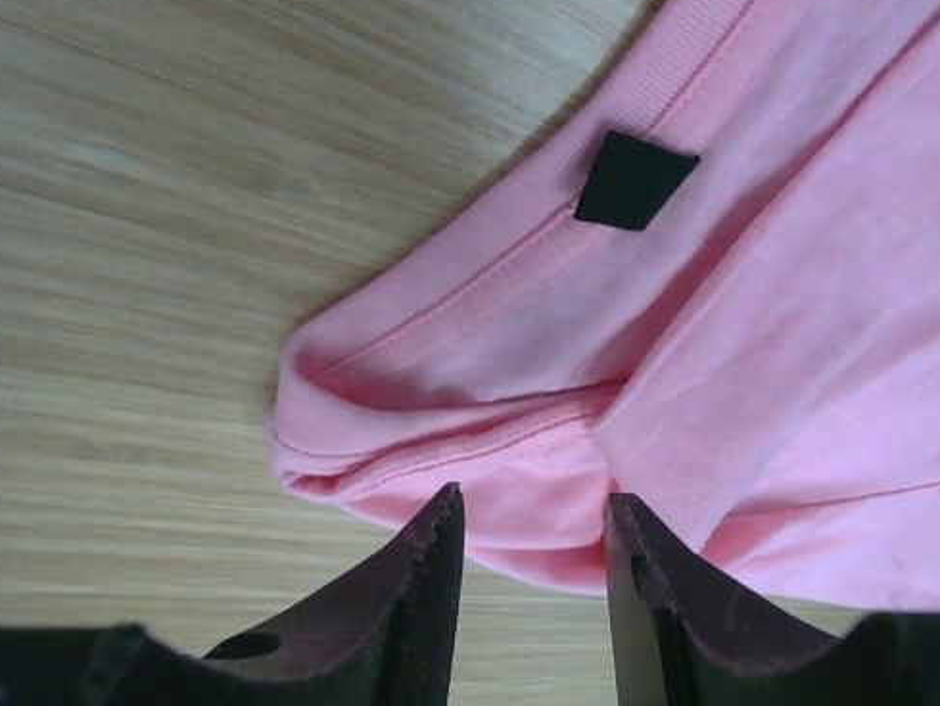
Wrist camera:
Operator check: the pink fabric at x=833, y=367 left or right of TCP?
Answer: right
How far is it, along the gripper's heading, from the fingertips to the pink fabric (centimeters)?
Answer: 3.8 centimeters
